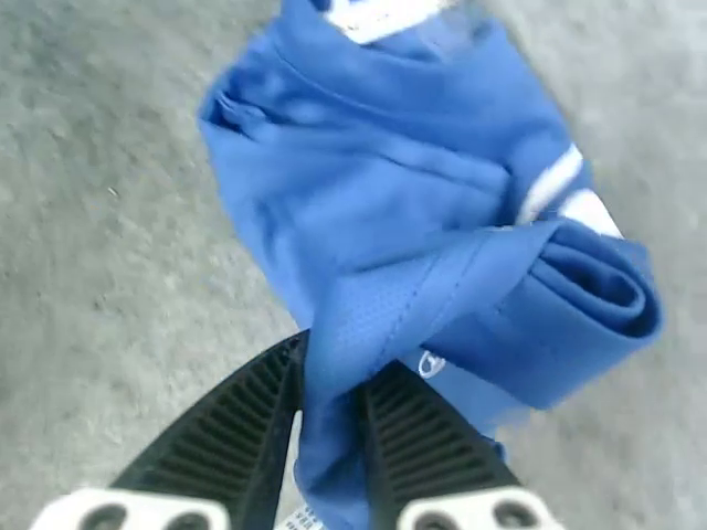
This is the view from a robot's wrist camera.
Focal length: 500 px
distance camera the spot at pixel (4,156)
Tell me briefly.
That's 7.2 inches.

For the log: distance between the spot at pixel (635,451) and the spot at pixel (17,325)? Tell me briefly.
It's about 11.2 inches.

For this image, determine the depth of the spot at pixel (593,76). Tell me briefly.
Approximately 7.4 inches.

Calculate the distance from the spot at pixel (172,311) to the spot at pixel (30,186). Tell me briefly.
About 2.8 inches, straight-line.

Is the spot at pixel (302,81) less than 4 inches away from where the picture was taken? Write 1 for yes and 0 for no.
0

